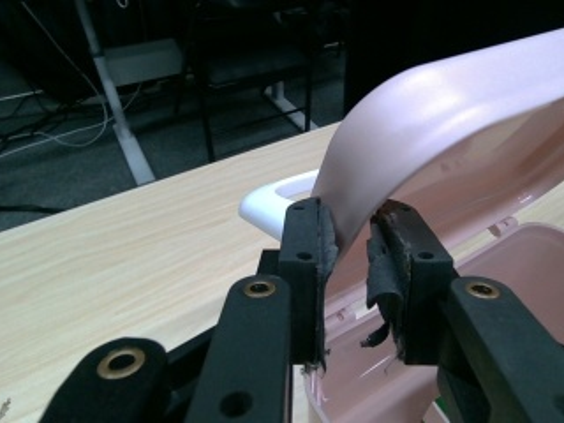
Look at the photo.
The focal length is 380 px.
In this picture, how far from the camera is the point at (489, 108)? Roughly is fine. Write numbers in words.
Answer: eight centimetres
Which object has the greater depth, the point at (161, 279) or the point at (437, 275)?
Answer: the point at (161, 279)
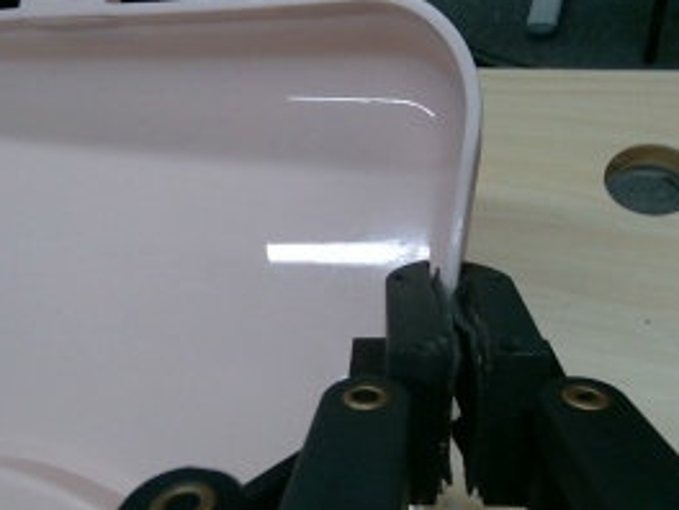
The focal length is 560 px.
In this picture, how far from the camera is the point at (497, 413)? Roughly is fine. Write numbers in words.
Answer: seven centimetres
Which object has the greater depth, the point at (81, 374) or the point at (366, 282)?
Answer: the point at (81, 374)
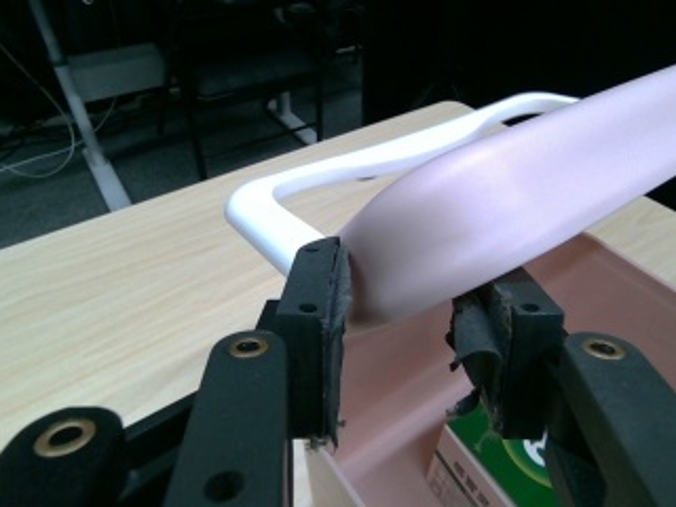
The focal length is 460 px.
In this picture, how far from the camera is the point at (472, 288)? Roughly is fine. Write numbers in words.
Answer: nine centimetres
Which object has the greater depth, the point at (543, 358) or the point at (100, 41)?
Answer: the point at (100, 41)
